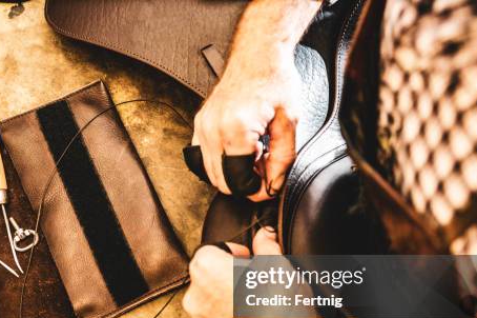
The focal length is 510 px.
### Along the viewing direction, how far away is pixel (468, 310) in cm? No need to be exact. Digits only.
34

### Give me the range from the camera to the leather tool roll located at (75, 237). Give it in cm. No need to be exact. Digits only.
54

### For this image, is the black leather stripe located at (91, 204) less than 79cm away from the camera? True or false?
True

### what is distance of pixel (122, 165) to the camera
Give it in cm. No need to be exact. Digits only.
56

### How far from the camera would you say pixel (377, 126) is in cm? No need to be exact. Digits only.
36

